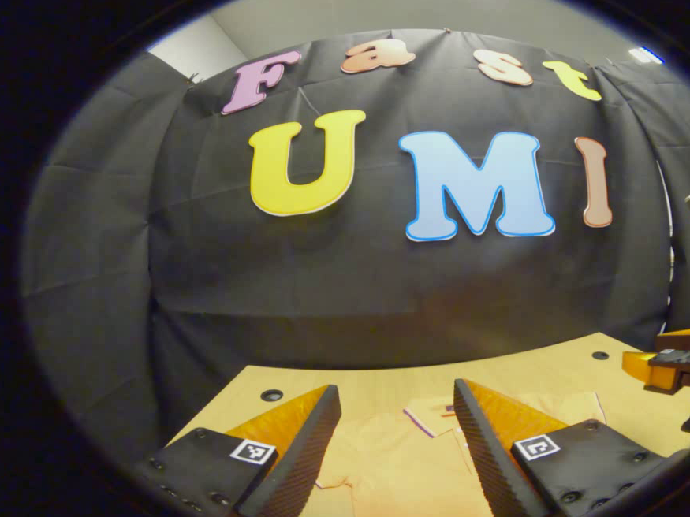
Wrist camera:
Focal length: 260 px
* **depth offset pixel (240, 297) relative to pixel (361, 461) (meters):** 0.407
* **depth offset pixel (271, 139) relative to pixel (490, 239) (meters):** 0.106
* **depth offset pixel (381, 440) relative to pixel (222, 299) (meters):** -0.370
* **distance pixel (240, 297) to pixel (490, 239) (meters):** 0.699
